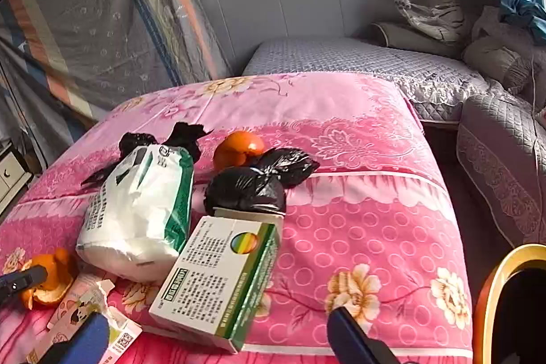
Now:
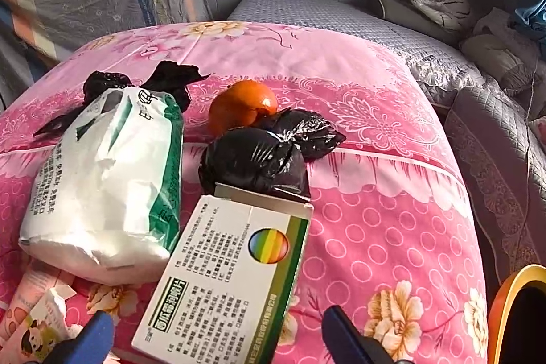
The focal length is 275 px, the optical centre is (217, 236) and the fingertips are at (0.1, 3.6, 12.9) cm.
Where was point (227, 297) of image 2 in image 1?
[214, 276]
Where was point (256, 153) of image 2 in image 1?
[238, 183]
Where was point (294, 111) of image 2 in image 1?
[278, 150]
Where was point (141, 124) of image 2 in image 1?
[160, 170]
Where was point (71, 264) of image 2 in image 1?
[112, 264]
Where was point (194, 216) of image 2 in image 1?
[196, 229]
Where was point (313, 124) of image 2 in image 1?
[292, 158]
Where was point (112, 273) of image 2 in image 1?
[140, 269]
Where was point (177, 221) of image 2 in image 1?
[184, 233]
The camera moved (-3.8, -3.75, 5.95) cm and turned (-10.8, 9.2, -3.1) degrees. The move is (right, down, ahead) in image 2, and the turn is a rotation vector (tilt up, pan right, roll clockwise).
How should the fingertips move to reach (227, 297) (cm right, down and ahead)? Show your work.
In image 1: (214, 276)
Lens distortion: small
With the camera's turn undone = (214, 276) rotated by (10.8, -9.2, 3.1) degrees = (169, 223)
Disparity in y = 223 - 297 = -74 px
Pixels from centre = 223 - 236 = -13 px
Depth = (focal length * move down - pixels from centre * move ahead) / disparity = (275 * (-3.75) - (-13) * 5.95) / (-74) = (-1031.25 - (-77.35)) / (-74) = -953.9 / (-74) = 12.9 cm
Right of the camera = (x - centre x) * depth / focal length = (227 - 217) * 12.9 / 275 = 0.5 cm
Down from the camera = (y - centre y) * depth / focal length = (297 - 236) * 12.9 / 275 = 2.9 cm
From the fingertips = (right, down, depth) - fingertips = (0.5, 2.9, 12.9) - (0.1, 3.6, 12.9) = (0.4, -0.7, 0.0) cm
If I closed now, would that point be between the fingertips? yes
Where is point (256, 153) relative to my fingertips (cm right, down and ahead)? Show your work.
In image 1: (238, 183)
Lens distortion: small
With the camera's turn undone = (238, 183) rotated by (10.8, -9.2, 3.1) degrees = (198, 127)
Disparity in x = 198 - 256 = -58 px
Pixels from centre = 198 - 217 = -19 px
Depth = (focal length * move right - pixels from centre * move ahead) / disparity = (275 * (-3.8) - (-19) * 5.95) / (-58) = (-1045 - (-113.05)) / (-58) = -931.95 / (-58) = 16.1 cm
Right of the camera ≈ 2.3 cm
Down from the camera ≈ -5.0 cm
From the fingertips = (right, down, depth) - fingertips = (2.3, -5.0, 16.1) - (0.1, 3.6, 12.9) = (2.2, -8.6, 3.2) cm
If I closed now, would that point be between the fingertips? no
